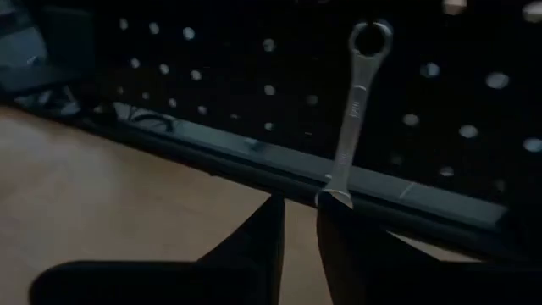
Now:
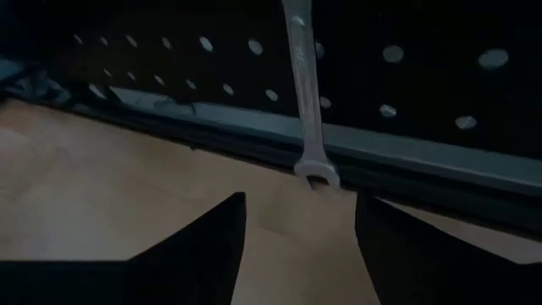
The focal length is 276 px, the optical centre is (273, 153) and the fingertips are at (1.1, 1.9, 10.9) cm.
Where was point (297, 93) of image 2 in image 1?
[340, 137]
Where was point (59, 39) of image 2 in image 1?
[115, 59]
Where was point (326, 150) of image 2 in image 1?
[347, 184]
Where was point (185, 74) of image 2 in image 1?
[235, 110]
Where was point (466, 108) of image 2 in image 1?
[449, 162]
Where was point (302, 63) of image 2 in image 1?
[356, 115]
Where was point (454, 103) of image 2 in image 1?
[443, 158]
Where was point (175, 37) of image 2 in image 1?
[241, 80]
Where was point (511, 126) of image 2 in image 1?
[475, 176]
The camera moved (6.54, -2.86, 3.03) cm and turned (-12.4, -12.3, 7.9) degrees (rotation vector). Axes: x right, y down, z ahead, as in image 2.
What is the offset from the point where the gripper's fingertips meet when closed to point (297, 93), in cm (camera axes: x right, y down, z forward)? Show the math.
Match in image 1: (340, 137)
Lens distortion: small
Without the rotation = (340, 137) rotated by (12.4, 12.3, -7.9) degrees = (404, 56)
Parallax in x = 404 - 297 = 107 px
Pixels from centre = 404 - 273 = 131 px
Depth = (focal length * move right - pixels from centre * move ahead) / parallax = (276 * 6.54 - 131 * 3.03) / 107 = (1805.04 - 396.93) / 107 = 1408.11 / 107 = 13.2 cm
Right of the camera = (x - centre x) * depth / focal length = (297 - 273) * 13.2 / 276 = 1.1 cm
Down from the camera = (y - centre y) * depth / focal length = (93 - 153) * 13.2 / 276 = -2.9 cm
From the fingertips = (right, down, depth) - fingertips = (1.1, -2.9, 13.2) - (1.1, 1.9, 10.9) = (0.0, -4.8, 2.3) cm
Is that point where the fingertips would close? no
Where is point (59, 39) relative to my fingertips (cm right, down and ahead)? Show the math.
Match in image 1: (115, 59)
Lens distortion: small
Without the rotation = (115, 59) rotated by (12.4, 12.3, -7.9) degrees = (161, 19)
Parallax in x = 161 - 59 = 102 px
Pixels from centre = 161 - 273 = -112 px
Depth = (focal length * move right - pixels from centre * move ahead) / parallax = (276 * 6.54 - (-112) * 3.03) / 102 = (1805.04 - (-339.36)) / 102 = 2144.4 / 102 = 21.0 cm
Right of the camera: about -16.5 cm
Down from the camera: about -8.9 cm
From the fingertips = (right, down, depth) - fingertips = (-16.5, -8.9, 21.0) - (1.1, 1.9, 10.9) = (-17.6, -10.8, 10.1) cm
Is that point where the fingertips would close? no
